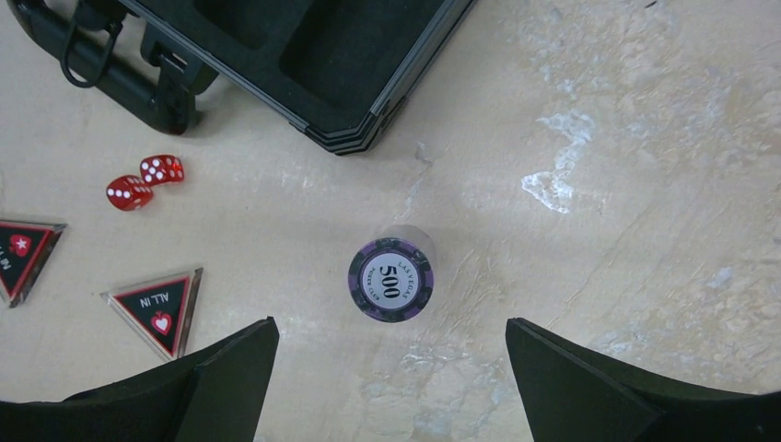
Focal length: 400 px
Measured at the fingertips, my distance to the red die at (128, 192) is 20.0 cm.
